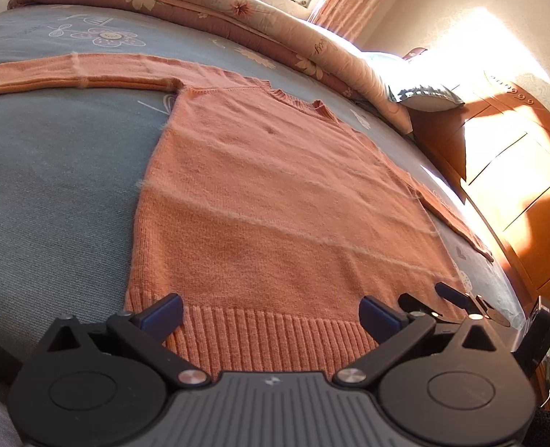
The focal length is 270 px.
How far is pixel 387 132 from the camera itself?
3.096 ft

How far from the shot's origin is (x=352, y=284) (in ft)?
0.768

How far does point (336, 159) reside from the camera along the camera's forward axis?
41.3 cm

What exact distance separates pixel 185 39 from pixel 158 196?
2.106 feet

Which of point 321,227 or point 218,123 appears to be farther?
point 218,123

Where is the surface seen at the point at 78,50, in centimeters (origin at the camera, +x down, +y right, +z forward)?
(-30.0, -33.1, 29.4)

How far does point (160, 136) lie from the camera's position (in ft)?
0.796

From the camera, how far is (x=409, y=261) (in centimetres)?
31.5

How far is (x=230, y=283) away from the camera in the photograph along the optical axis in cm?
17.5

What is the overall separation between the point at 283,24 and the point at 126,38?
0.614m

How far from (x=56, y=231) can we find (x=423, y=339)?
0.659 feet

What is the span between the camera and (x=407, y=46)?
1590mm

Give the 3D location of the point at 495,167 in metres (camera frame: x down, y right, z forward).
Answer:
(-0.233, 0.882, 0.798)

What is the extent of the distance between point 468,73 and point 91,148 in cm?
166.4

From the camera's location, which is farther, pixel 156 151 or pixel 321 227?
pixel 321 227

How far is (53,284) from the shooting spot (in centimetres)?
11.2

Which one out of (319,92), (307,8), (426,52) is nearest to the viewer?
(319,92)

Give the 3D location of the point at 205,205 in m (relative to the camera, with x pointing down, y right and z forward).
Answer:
(-0.014, -0.054, 0.204)

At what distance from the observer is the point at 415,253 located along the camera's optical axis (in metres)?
0.346

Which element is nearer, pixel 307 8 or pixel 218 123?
pixel 218 123

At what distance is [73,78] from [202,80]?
0.680ft

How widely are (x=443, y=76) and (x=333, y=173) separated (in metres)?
1.428

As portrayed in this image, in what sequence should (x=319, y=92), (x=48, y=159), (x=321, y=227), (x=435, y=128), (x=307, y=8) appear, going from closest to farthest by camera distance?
(x=48, y=159) < (x=321, y=227) < (x=319, y=92) < (x=435, y=128) < (x=307, y=8)
